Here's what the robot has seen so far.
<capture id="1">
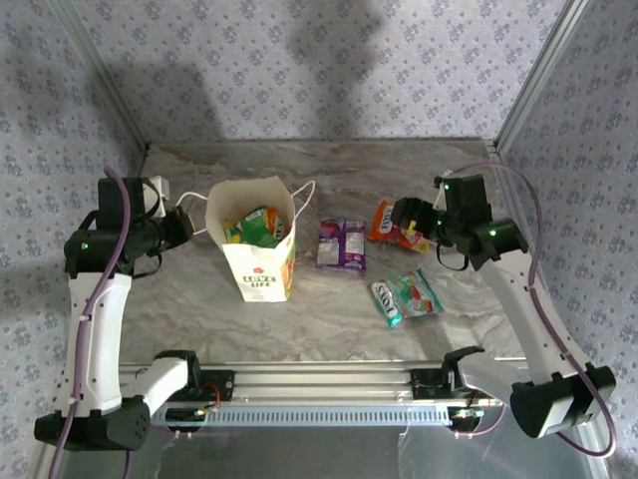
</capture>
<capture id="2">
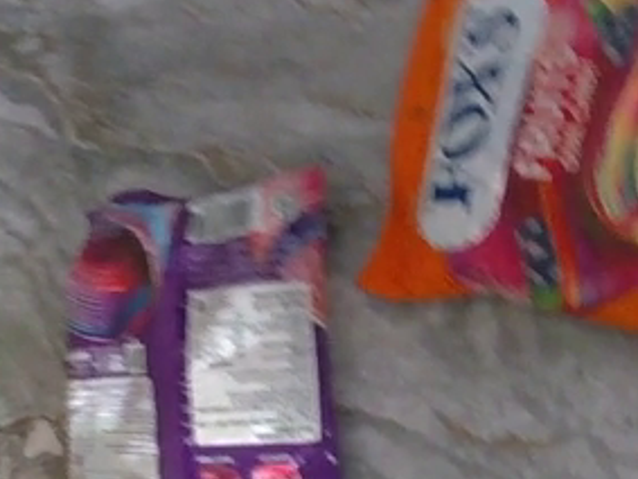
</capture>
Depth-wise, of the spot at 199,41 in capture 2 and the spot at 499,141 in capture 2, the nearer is the spot at 499,141 in capture 2.
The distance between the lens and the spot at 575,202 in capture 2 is 0.30m.
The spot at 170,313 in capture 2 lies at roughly 0.34m from the camera.
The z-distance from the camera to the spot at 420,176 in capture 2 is 0.33m.
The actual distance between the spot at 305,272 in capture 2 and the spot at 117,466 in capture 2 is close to 0.11m.
